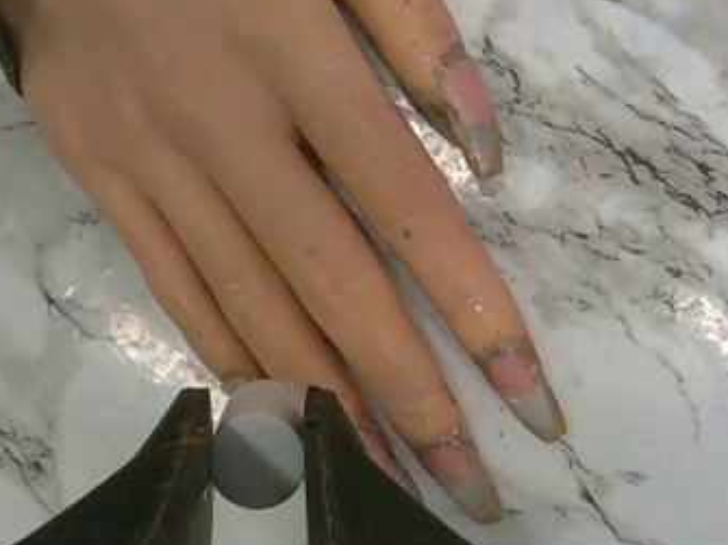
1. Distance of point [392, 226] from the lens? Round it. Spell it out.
seven inches
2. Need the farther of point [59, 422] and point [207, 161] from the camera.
point [59, 422]
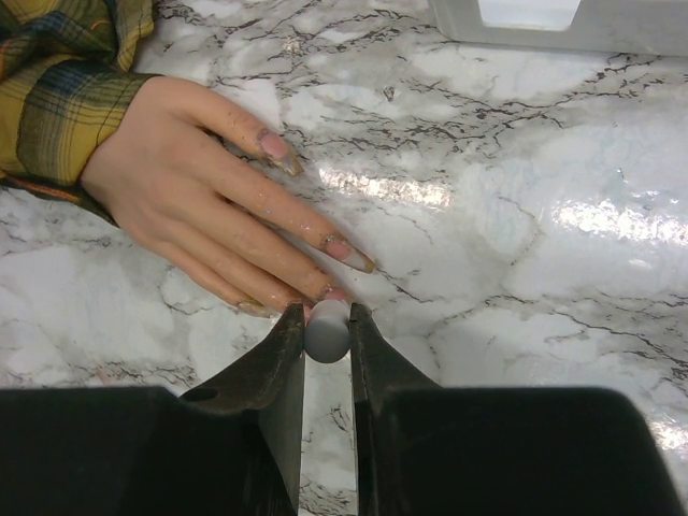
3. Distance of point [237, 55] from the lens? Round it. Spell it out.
eight inches
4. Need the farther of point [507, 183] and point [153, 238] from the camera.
point [153, 238]
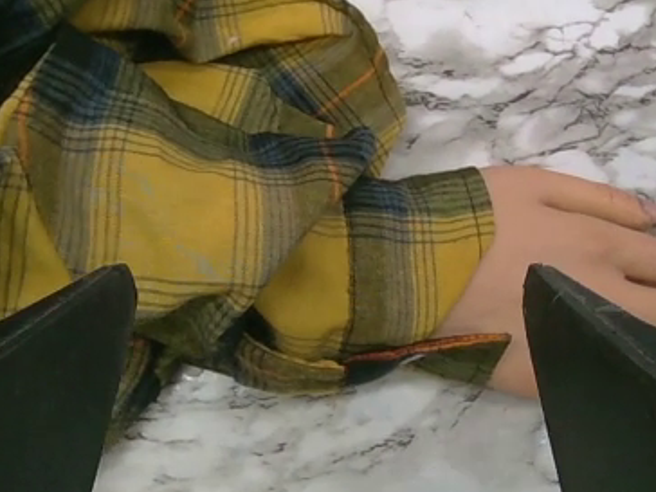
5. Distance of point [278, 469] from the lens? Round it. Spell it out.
ten inches
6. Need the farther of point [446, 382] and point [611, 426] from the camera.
point [446, 382]
